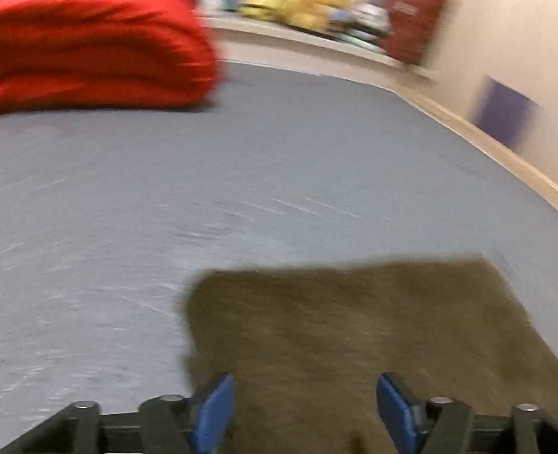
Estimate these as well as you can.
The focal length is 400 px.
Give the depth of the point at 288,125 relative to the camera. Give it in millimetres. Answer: Roughly 836 mm.
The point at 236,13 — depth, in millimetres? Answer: Roughly 1522 mm.
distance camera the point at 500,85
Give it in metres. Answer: Roughly 1.258 m.
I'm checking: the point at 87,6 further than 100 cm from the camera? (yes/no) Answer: No.
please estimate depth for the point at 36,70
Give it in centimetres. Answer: Roughly 61.6 cm.
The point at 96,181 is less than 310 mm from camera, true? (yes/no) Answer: No.
